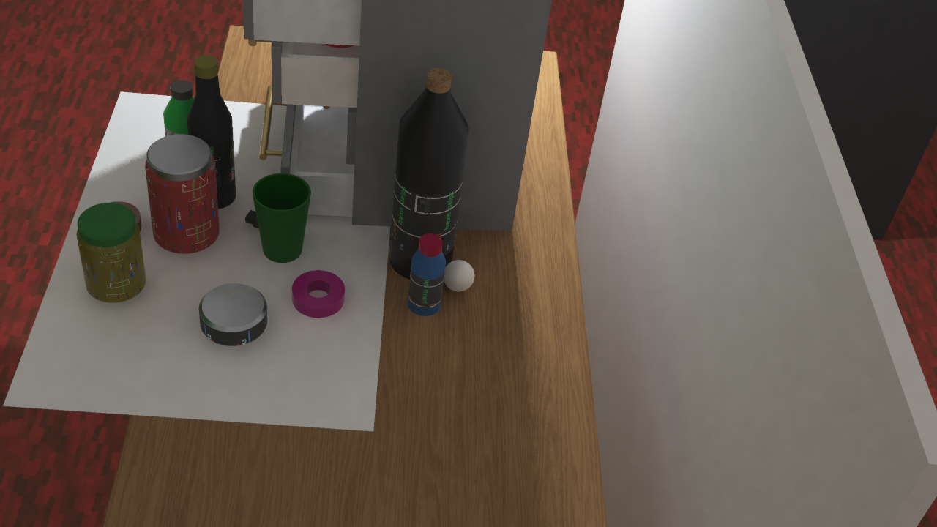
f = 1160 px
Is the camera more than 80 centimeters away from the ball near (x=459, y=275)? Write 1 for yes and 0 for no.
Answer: 1
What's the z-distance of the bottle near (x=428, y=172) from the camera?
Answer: 146 centimeters
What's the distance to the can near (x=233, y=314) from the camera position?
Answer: 147 centimeters
